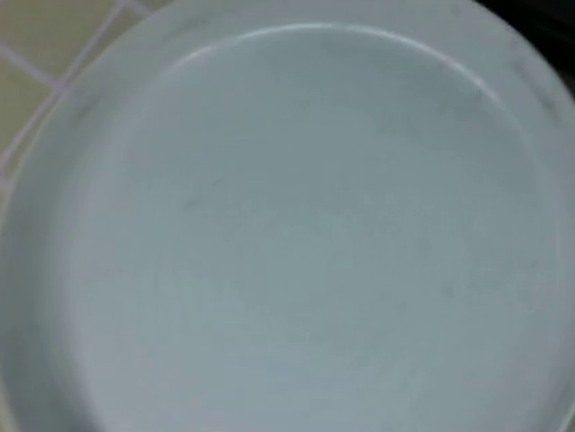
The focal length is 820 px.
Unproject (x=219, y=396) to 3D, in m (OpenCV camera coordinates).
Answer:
(-0.022, 0.058, 0.263)

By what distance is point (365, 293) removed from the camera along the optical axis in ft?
0.864

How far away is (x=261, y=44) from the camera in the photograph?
0.985ft

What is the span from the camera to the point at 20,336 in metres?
0.286

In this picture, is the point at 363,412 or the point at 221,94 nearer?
the point at 363,412

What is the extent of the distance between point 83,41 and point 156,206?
71mm

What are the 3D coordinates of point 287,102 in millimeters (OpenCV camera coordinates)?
(0, -40, 294)

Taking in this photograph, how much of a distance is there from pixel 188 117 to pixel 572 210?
0.446ft

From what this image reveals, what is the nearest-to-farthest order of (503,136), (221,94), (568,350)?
(568,350), (503,136), (221,94)

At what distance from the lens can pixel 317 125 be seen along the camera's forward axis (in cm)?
28.8

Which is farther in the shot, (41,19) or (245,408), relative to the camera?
(41,19)

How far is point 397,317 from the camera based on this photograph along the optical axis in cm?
25.8

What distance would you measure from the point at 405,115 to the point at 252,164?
0.180 ft

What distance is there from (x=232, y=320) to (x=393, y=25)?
117 millimetres

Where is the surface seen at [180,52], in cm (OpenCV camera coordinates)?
(-3.9, -5.9, 30.2)

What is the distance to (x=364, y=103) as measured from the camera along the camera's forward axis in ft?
0.941

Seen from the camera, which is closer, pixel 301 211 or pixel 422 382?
pixel 422 382

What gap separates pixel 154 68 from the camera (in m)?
0.303

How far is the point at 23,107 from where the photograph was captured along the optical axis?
313 mm

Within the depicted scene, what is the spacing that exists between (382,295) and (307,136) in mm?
64

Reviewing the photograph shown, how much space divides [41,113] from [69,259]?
0.058 metres

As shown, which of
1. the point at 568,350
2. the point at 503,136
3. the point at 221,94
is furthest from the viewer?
the point at 221,94

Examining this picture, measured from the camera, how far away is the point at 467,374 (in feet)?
0.810
